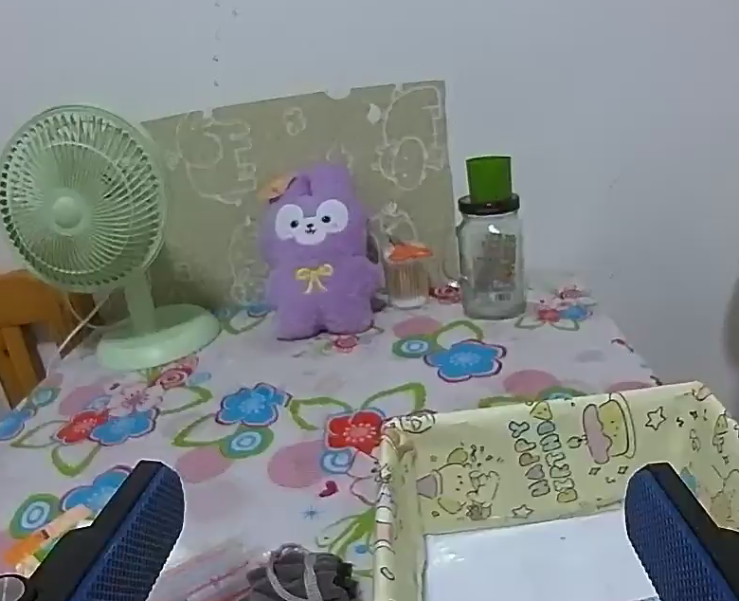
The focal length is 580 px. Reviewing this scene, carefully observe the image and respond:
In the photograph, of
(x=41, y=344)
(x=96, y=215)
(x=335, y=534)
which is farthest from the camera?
(x=41, y=344)

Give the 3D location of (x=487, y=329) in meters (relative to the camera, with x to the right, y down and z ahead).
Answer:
(0.135, 0.033, 0.659)

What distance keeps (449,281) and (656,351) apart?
35.8cm

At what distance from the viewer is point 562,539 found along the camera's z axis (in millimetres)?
325

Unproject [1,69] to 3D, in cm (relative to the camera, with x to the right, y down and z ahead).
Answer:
(-57.3, -35.4, 72.1)

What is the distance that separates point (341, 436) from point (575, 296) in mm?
382

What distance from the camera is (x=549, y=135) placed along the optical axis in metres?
0.743

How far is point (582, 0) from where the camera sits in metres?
0.677

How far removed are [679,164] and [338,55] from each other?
1.658 feet

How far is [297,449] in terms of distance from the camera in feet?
1.579

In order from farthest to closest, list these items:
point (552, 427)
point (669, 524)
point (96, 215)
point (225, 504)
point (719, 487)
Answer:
point (96, 215) > point (225, 504) > point (552, 427) > point (719, 487) > point (669, 524)

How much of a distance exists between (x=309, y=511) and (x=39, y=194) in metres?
0.440

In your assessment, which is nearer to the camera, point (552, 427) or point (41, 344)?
point (552, 427)

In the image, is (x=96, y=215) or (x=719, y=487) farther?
(x=96, y=215)

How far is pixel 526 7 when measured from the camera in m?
0.686

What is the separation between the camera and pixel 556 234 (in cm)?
79.0

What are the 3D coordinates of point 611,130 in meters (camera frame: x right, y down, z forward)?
(0.332, -0.237, 0.736)

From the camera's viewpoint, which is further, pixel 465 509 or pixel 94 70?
pixel 94 70

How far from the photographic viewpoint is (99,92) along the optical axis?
2.420 feet

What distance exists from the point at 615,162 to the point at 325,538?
0.639 m

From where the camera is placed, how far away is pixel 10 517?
1.353ft

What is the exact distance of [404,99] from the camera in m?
0.737

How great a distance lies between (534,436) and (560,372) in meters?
0.244
